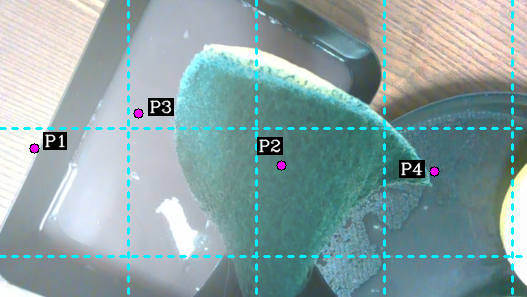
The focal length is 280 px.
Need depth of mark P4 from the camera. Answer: Approximately 25.1 cm.
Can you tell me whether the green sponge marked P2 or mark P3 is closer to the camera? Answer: It looks like the green sponge marked P2 is nearer.
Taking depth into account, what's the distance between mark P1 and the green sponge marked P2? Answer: About 25.2 cm apart.
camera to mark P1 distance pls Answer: It's 22.7 cm away.
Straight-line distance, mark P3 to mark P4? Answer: About 26.1 cm apart.
